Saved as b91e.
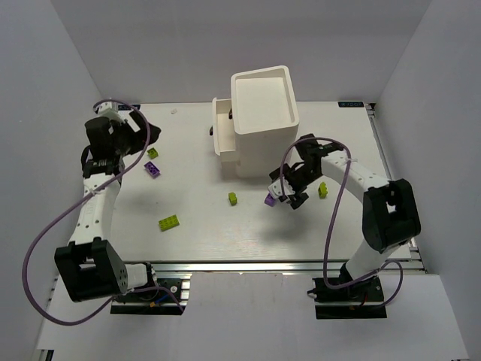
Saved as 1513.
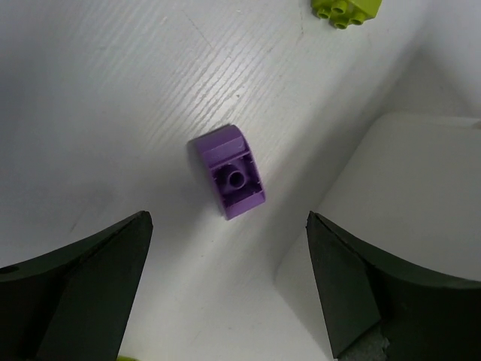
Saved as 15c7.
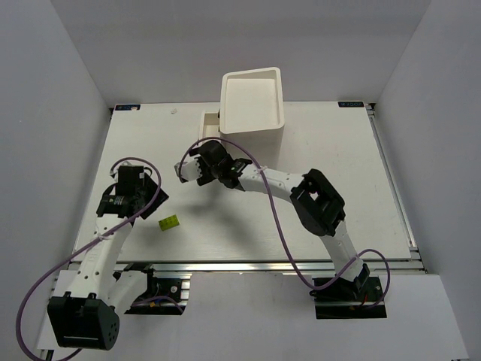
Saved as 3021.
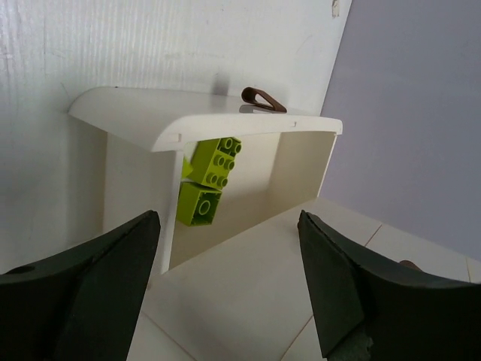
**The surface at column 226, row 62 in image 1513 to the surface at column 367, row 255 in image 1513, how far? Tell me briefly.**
15.3 centimeters

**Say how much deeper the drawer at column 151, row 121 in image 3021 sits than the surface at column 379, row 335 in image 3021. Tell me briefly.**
About 7.1 centimeters.

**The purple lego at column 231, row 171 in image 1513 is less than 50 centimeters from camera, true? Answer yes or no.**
Yes.

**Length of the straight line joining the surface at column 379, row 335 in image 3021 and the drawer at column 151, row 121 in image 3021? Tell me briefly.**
About 11.9 centimeters, straight-line.

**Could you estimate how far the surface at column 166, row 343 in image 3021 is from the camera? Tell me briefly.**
14.5 centimeters or so.

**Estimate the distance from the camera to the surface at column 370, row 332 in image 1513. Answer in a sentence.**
Its depth is about 7.7 centimeters.

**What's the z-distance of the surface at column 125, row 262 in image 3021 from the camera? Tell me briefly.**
10.8 centimeters, roughly.

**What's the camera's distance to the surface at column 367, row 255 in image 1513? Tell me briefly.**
Estimated at 9.0 centimeters.

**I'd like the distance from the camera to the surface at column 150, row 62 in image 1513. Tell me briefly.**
Close to 17.7 centimeters.

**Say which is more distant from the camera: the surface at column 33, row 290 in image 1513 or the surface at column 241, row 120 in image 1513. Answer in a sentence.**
The surface at column 241, row 120 in image 1513 is the more distant one.

